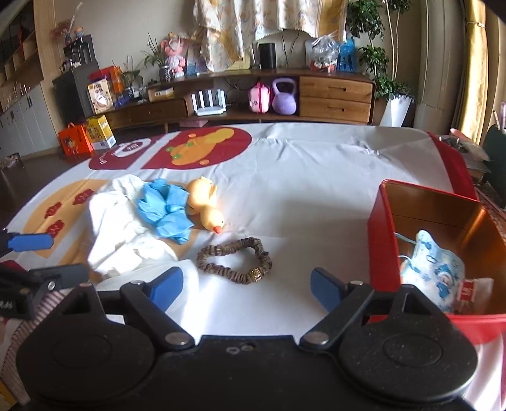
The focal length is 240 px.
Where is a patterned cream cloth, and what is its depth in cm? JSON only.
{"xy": [229, 26], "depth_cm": 128.6}
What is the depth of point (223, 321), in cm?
20.1
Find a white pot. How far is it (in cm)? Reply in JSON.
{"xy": [396, 110], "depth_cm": 124.6}
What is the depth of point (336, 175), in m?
0.364
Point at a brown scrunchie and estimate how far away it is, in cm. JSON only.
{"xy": [257, 273], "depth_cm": 22.9}
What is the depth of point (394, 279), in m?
0.152
